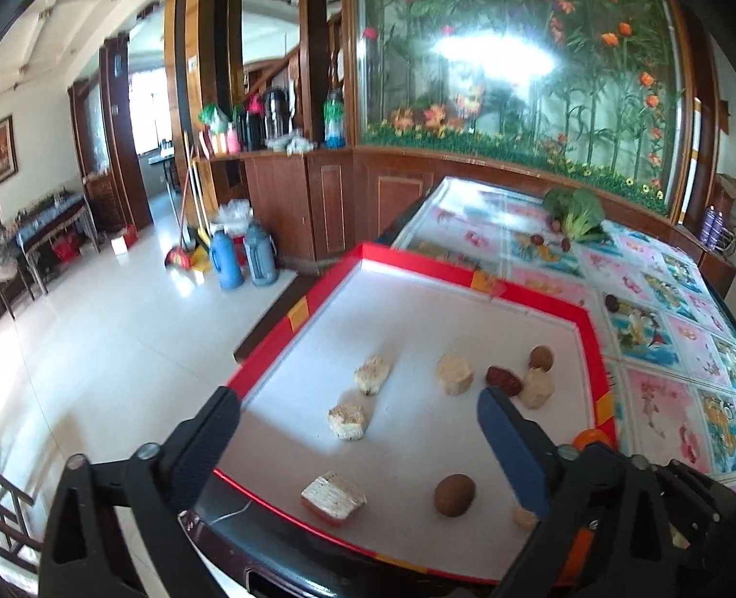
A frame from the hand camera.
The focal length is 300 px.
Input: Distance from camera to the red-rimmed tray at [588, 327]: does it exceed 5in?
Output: Yes
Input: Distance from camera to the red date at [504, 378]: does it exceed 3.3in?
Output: Yes
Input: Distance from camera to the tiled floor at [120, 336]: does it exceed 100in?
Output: No
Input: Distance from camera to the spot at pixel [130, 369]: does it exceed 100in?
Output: No
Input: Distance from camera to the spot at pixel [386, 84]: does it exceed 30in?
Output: Yes
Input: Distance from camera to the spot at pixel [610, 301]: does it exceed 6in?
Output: Yes
